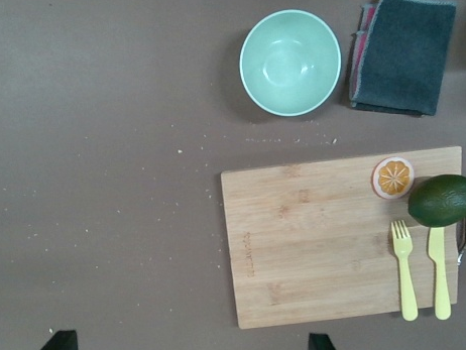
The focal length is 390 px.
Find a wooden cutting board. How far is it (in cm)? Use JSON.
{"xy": [308, 224], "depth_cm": 54.5}
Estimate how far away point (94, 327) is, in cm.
59.1
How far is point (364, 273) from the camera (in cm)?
56.2
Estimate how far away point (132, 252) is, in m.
0.565
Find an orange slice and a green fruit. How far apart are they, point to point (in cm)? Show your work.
Orange slice: pixel (393, 176), depth ≈ 52.6 cm
Green fruit: pixel (443, 199), depth ≈ 48.1 cm
Offset across the image ≈ 5.2 cm
Depth offset = 52.6 - 48.1 = 4.5 cm
Straight-line distance = √(offset across the image² + depth offset²) = √(5.2² + 4.5²) = 6.9 cm
